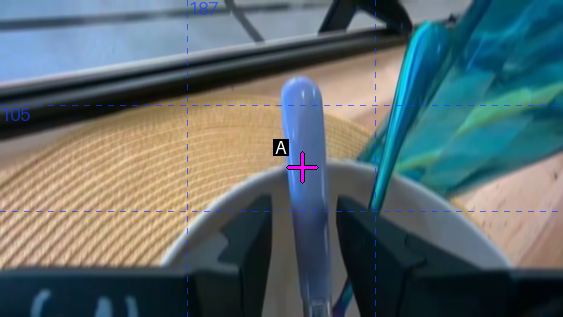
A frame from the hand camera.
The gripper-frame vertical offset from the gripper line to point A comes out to twenty-one millimetres up.
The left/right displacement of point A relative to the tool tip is four millimetres to the left.
